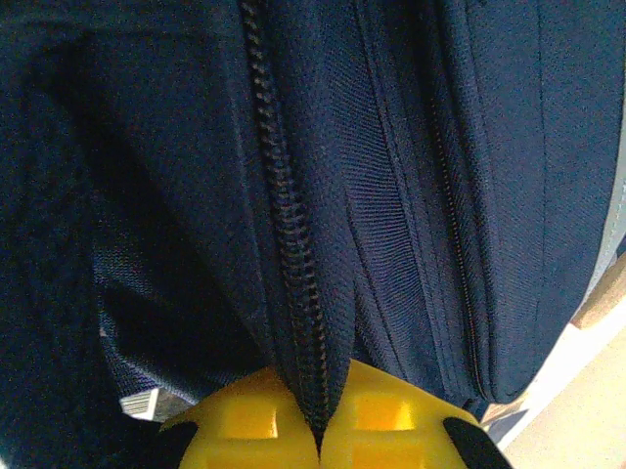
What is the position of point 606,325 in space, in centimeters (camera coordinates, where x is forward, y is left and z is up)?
(63.8, -49.2, -15.4)

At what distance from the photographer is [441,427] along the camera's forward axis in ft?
0.199

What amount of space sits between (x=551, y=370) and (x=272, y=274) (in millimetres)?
680

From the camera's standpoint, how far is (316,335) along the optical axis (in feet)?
0.225

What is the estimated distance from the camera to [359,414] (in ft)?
0.232

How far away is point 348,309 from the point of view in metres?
0.072

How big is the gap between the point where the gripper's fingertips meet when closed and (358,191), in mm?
46

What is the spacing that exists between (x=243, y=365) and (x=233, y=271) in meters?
0.040

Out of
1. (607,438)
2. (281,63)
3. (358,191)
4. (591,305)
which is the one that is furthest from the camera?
(607,438)

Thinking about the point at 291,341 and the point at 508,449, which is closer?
the point at 291,341

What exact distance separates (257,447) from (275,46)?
0.062m

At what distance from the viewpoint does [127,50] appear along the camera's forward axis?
63 mm

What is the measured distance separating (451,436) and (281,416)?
2.8cm

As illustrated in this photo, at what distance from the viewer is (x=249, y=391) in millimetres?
74

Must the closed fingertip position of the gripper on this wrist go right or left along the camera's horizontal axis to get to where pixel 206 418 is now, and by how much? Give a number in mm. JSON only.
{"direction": "left", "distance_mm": 20}

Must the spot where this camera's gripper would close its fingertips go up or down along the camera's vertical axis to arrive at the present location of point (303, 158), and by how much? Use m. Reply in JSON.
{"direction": "up", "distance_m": 0.047}

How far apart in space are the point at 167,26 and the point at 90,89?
0.057 feet

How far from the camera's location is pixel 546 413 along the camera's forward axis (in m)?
0.733

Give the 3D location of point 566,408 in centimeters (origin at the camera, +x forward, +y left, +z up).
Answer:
(72.3, -48.1, -33.3)

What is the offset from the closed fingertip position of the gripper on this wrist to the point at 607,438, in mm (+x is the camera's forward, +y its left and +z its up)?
(579, -517, -326)

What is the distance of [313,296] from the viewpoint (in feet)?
0.219

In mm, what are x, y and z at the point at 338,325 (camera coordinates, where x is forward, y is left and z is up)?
(70, -5, -17)

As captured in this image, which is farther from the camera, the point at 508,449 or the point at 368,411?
the point at 508,449

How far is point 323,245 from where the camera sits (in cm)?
6.6

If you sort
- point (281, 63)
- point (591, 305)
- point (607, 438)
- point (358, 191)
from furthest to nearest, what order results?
point (607, 438) > point (591, 305) > point (358, 191) > point (281, 63)

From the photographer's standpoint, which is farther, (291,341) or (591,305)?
(591,305)

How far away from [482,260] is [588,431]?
80.0 centimetres
